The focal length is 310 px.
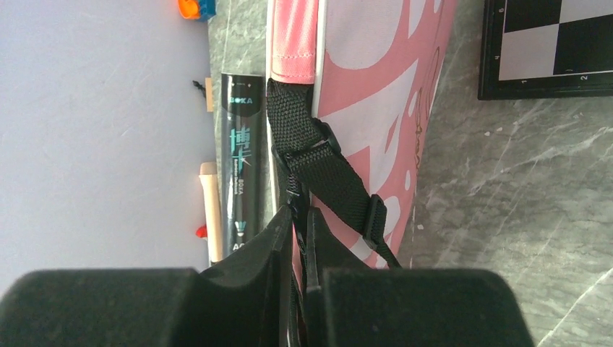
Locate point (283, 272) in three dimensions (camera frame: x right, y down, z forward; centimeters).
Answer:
(-0.8, 3.0, 9.3)

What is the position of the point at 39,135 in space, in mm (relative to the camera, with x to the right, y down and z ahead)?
(-480, -64, 545)

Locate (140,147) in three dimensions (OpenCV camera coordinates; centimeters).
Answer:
(-36.0, -5.2, 65.5)

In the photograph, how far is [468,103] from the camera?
292 millimetres

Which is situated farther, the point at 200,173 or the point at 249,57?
the point at 200,173

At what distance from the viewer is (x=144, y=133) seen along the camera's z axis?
25.83 inches

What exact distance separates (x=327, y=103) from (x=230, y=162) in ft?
1.457

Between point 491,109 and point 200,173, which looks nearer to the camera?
point 491,109

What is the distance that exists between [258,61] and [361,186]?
46.0cm

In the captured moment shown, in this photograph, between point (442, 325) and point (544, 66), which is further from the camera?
point (544, 66)

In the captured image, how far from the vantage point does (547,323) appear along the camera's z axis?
0.877 feet

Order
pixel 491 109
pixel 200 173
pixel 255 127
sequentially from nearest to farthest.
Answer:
1. pixel 491 109
2. pixel 255 127
3. pixel 200 173

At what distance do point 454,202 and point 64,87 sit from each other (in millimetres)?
665

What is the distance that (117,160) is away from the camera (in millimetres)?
630

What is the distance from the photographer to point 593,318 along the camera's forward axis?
0.801ft

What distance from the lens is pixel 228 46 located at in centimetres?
61.4

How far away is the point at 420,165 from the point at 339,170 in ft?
0.778

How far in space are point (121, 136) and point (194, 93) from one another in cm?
18.2

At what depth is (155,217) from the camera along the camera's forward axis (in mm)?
693

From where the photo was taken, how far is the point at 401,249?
0.371 m

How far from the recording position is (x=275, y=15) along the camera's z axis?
10.3 centimetres

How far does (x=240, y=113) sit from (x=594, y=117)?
435 mm

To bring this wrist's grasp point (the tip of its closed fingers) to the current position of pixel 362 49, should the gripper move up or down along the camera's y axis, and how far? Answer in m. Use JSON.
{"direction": "up", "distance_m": 0.069}

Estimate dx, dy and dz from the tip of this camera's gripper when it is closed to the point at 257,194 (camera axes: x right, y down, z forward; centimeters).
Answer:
(-9.5, 2.4, 43.4)

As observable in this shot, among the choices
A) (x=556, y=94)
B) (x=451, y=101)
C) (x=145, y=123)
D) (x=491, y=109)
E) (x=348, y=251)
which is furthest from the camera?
(x=145, y=123)

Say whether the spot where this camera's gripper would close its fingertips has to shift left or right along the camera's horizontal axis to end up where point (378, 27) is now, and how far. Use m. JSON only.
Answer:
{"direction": "right", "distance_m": 0.035}

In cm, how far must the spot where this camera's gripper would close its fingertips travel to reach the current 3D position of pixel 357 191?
2.9
